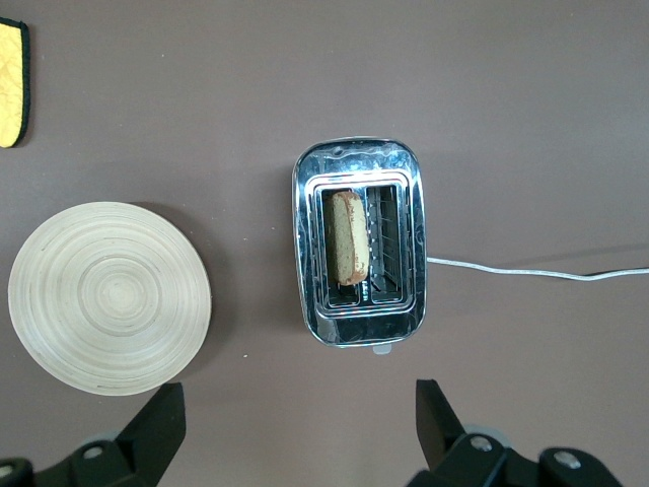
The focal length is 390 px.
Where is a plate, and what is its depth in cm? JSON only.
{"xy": [112, 298], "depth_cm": 62.3}
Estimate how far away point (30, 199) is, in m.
0.611
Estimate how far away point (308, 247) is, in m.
0.461
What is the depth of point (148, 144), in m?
0.610
